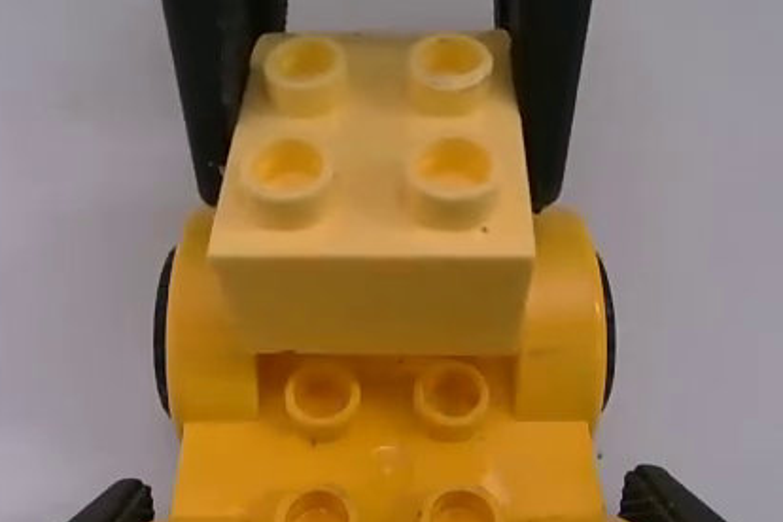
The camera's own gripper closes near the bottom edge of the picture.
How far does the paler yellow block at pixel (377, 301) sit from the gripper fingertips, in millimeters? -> 35
